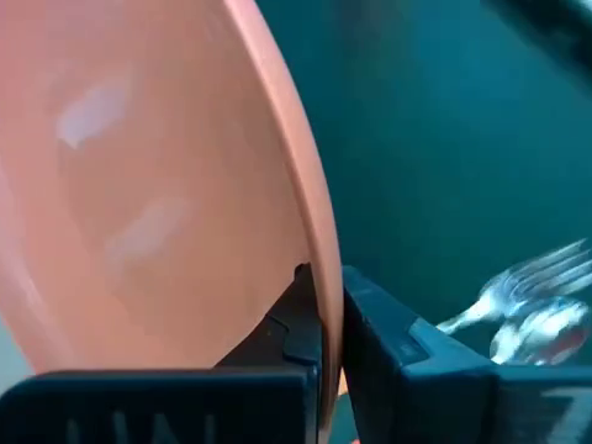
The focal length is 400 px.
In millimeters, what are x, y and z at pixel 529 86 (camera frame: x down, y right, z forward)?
(-97, 167, 284)

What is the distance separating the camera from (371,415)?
0.074 meters

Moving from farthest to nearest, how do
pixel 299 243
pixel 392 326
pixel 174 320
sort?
pixel 174 320
pixel 299 243
pixel 392 326

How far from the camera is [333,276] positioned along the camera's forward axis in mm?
81

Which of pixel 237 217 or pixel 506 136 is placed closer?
pixel 237 217

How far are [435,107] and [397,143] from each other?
0.129 ft

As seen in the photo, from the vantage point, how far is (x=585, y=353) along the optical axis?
9.35 inches

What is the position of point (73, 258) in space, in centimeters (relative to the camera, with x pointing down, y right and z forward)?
(1.6, -9.6, 17.2)

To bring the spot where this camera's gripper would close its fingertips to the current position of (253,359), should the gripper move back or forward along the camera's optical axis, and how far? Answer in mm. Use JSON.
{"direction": "back", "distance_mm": 48}

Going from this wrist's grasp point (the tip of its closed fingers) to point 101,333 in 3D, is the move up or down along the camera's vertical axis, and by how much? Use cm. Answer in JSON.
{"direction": "down", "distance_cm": 2.9}

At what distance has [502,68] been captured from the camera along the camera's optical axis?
0.956 feet

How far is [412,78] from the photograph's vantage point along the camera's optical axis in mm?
303

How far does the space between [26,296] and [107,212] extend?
0.058 meters

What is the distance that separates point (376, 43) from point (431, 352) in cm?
30.5

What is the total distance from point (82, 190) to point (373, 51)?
24.6cm

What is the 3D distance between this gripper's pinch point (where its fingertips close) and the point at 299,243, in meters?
0.018

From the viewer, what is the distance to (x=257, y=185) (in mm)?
121

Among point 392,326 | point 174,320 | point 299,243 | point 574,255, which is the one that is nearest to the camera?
point 392,326

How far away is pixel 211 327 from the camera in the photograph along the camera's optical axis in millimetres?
147

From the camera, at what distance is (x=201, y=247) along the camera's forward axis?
0.474 feet

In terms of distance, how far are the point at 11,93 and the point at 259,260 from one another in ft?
0.396

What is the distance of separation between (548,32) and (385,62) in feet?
0.387

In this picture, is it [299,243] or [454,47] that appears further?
[454,47]

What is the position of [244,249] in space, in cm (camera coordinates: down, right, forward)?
(0.9, -1.7, 13.3)

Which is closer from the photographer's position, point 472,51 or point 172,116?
point 172,116

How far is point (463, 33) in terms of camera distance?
0.304 m

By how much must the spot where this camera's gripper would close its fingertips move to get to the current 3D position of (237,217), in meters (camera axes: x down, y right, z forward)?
(-0.020, -0.030, 0.022)
